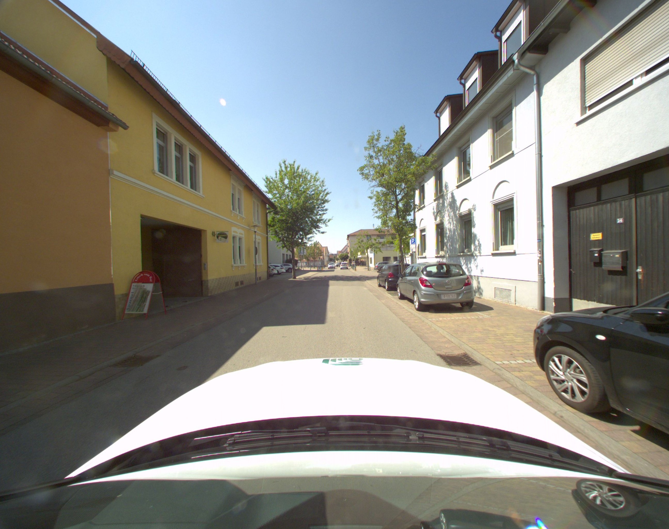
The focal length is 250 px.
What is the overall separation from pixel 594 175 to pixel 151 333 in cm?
1177

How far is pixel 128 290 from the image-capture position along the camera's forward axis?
750cm

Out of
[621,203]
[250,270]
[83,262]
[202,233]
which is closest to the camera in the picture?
[621,203]

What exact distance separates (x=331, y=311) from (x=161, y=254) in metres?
9.57

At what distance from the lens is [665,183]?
15.6 feet

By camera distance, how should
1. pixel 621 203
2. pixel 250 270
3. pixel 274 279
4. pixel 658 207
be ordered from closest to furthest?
1. pixel 658 207
2. pixel 621 203
3. pixel 250 270
4. pixel 274 279

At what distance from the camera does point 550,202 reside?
6724 mm

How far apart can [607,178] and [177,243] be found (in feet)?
51.5

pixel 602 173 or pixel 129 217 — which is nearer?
pixel 602 173

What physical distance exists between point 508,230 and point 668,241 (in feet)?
14.3

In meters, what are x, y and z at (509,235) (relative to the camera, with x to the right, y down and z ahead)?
(6.08, -0.96, 8.96)

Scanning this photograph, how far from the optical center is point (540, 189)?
701 cm

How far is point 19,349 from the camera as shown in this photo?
4.78 m

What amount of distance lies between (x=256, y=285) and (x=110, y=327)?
12.7m

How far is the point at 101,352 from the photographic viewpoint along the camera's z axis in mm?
5391

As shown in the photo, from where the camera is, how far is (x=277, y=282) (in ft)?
72.1

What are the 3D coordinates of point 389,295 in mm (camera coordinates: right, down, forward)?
(2338, 1475, 11713)

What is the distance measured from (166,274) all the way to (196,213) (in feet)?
11.8

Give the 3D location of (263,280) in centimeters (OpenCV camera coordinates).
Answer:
(-681, 155, 2253)

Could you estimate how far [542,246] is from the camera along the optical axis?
23.1ft

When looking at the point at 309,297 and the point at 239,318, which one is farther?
the point at 309,297

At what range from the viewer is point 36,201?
17.1 ft

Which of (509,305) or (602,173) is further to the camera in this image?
(509,305)
